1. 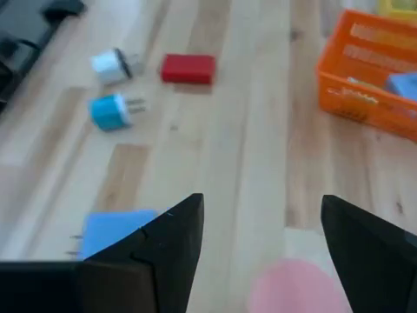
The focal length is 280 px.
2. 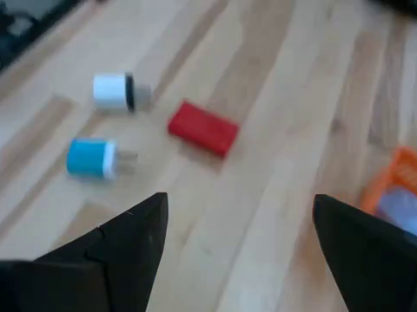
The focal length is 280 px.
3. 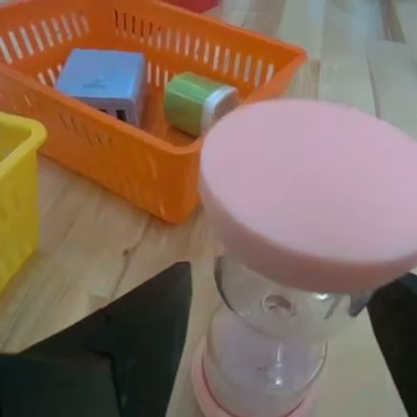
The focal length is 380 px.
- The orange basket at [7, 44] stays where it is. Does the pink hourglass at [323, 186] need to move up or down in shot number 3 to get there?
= up
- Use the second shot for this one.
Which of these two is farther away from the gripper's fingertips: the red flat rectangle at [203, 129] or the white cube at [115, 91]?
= white cube
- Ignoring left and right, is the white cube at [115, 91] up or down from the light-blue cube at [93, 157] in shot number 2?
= up
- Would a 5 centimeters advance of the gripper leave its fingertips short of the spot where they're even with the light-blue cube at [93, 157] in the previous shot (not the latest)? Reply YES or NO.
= YES
